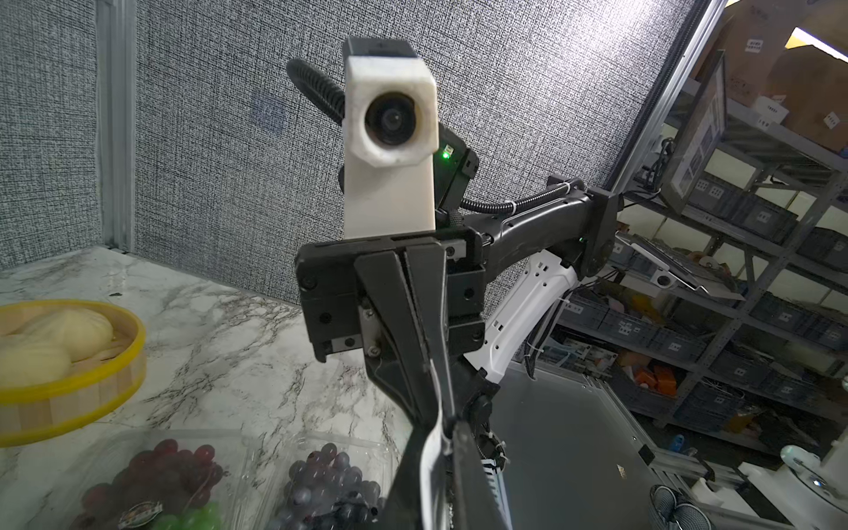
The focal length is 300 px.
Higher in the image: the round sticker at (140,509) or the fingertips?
The fingertips
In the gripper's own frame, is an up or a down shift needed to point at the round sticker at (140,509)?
down
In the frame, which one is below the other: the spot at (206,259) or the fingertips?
The fingertips
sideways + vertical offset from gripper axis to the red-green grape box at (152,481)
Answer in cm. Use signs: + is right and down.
-24, 18
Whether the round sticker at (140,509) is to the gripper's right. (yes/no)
No
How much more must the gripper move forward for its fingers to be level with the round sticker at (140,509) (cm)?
7
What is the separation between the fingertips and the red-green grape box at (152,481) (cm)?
32
